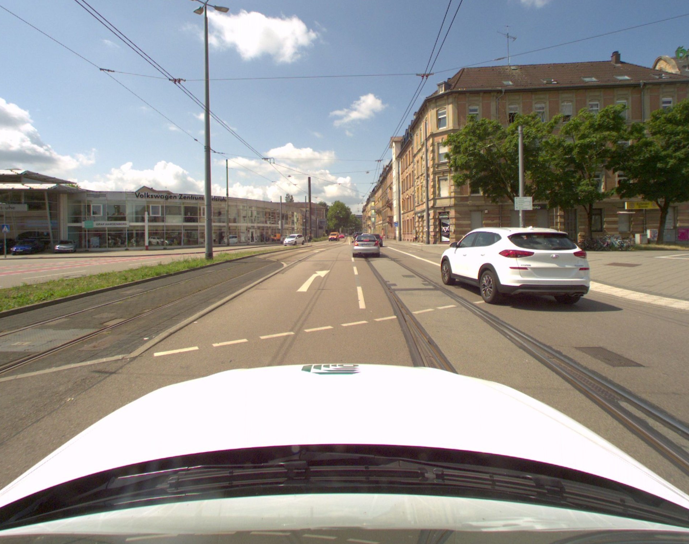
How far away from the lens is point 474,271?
336 inches

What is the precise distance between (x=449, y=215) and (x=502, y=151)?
9.46 m

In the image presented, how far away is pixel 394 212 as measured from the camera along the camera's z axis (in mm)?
64899

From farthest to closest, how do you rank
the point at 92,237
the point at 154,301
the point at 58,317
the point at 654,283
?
the point at 92,237, the point at 654,283, the point at 154,301, the point at 58,317

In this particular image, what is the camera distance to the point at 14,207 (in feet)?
117

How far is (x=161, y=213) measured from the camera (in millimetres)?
43231

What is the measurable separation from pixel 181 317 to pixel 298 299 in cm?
269

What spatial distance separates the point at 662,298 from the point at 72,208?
173ft

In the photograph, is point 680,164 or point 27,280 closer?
point 27,280

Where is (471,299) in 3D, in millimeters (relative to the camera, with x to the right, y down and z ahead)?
(2890, 601, 8357)

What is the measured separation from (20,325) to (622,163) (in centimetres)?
4541

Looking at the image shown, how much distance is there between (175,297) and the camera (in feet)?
28.7

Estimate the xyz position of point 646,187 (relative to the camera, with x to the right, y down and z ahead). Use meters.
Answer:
(23.24, -6.54, 27.77)

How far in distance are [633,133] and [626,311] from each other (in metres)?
27.8

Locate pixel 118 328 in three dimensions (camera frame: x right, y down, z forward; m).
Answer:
(-3.95, 0.96, 6.02)

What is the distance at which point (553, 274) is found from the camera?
6725 mm

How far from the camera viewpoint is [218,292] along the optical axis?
944 centimetres

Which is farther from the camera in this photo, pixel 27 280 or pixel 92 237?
pixel 92 237

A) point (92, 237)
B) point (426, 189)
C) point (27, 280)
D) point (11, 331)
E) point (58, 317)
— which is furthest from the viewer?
point (92, 237)

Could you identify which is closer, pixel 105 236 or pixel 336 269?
pixel 336 269

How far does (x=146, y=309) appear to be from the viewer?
7.47 meters

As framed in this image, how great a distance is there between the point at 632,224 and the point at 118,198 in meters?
56.7

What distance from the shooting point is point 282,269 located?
14719mm
